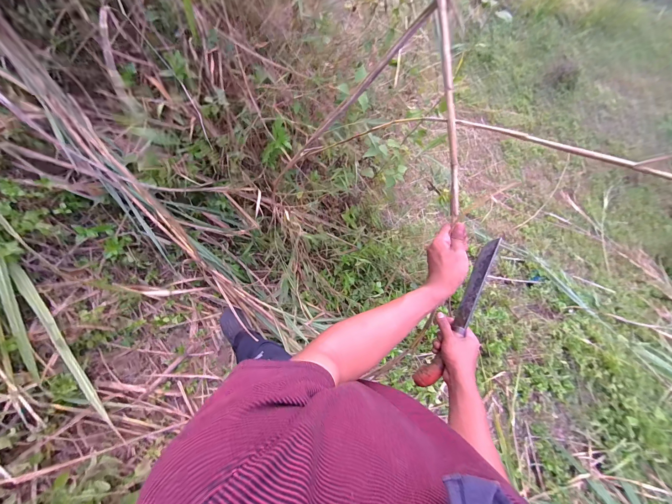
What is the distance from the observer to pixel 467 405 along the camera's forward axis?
472mm

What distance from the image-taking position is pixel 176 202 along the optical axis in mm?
1333

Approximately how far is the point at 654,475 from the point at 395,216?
188.7cm

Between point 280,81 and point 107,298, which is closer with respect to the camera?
point 280,81

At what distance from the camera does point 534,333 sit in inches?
66.89

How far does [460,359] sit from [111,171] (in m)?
1.334

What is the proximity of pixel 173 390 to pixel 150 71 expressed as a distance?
1.215 meters

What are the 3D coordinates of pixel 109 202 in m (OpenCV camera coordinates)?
(-0.956, -0.207, 1.199)

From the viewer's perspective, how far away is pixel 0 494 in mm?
860

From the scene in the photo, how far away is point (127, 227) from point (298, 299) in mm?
829

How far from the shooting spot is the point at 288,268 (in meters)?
1.469

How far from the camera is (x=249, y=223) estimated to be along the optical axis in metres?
1.358

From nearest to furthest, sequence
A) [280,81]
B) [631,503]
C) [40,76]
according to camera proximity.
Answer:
[280,81] → [40,76] → [631,503]

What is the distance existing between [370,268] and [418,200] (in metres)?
0.481

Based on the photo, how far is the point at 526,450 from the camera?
1.428 metres

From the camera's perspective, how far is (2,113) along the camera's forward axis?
0.980m

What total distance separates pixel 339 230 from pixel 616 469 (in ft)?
6.266

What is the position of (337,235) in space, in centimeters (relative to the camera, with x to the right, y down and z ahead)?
(0.8, -8.3, 144.7)

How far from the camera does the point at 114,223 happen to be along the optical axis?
1.238 meters

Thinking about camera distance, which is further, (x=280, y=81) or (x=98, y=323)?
(x=98, y=323)

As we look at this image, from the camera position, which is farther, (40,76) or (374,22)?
(40,76)

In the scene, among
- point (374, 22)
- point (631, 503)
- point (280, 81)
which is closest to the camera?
point (374, 22)

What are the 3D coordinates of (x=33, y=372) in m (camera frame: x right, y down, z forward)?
(-1.048, 0.418, 0.983)
